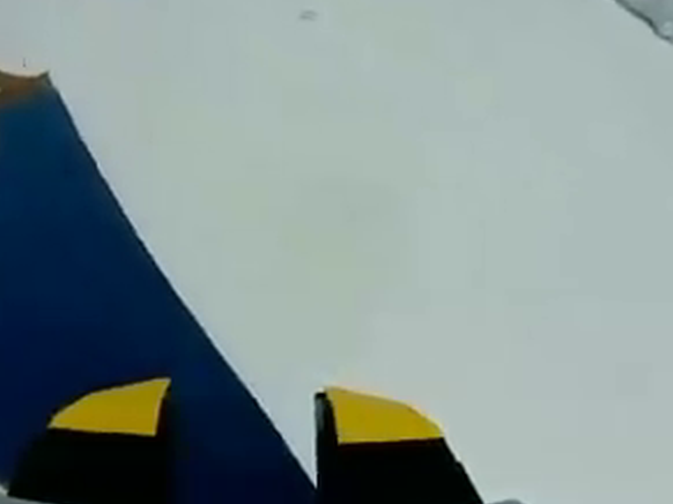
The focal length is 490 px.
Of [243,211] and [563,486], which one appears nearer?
[563,486]

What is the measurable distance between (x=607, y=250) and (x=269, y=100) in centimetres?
23.7

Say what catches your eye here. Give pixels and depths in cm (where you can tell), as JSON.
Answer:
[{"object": "blue sleeve", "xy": [93, 350], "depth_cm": 18.1}, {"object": "white cloth", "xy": [662, 8]}]

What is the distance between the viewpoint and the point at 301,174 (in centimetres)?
26.8

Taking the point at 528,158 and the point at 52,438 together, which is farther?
the point at 528,158

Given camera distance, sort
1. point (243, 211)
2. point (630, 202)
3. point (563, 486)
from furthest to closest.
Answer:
point (630, 202)
point (243, 211)
point (563, 486)

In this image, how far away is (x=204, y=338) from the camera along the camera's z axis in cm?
20.1

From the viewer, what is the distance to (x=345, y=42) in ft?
1.154

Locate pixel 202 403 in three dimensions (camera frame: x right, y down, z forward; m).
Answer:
(-0.050, 0.061, 0.182)

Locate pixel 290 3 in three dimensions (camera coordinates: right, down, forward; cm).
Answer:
(-3.4, -20.9, 37.6)

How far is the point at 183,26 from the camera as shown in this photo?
1.098ft

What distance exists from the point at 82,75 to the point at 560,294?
332 mm

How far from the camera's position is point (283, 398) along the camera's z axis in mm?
198

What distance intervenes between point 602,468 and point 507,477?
0.056 metres

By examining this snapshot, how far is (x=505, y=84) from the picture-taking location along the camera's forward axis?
35.7cm

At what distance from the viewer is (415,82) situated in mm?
336

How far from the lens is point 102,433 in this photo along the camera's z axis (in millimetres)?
85

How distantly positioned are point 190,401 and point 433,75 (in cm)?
28.2
